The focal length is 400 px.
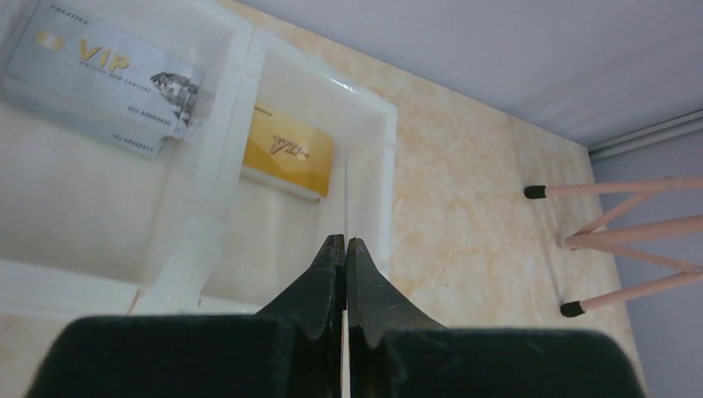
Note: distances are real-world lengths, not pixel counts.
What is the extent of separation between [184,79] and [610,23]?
43.7cm

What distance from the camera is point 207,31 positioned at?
0.767ft

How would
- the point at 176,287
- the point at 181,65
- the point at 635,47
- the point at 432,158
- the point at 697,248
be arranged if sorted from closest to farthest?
the point at 176,287, the point at 181,65, the point at 432,158, the point at 635,47, the point at 697,248

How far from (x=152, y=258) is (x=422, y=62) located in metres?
0.357

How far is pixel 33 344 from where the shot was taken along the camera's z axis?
198 mm

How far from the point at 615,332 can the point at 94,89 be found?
29.53 inches

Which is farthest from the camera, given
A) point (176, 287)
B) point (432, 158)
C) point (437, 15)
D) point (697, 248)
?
point (697, 248)

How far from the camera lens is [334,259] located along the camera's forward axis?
116mm

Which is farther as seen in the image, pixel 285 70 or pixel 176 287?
pixel 285 70

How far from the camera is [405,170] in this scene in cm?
41.3

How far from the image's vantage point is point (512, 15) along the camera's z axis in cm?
39.7

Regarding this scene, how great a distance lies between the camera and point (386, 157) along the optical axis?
284 mm

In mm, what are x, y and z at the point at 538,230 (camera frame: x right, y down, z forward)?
(261, 44, 555)

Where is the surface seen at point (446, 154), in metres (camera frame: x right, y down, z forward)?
(0.112, -0.052, 0.465)

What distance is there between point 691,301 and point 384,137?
67.7 centimetres

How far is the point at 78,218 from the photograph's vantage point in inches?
8.77

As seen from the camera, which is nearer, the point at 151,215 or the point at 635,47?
the point at 151,215

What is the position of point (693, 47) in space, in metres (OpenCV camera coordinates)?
(0.418, -0.186, 0.484)

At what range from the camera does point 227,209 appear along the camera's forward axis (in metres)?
0.203

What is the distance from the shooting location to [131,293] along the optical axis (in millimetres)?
196

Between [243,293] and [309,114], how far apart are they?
141 millimetres

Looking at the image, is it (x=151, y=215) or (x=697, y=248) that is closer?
(x=151, y=215)

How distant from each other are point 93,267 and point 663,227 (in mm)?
598
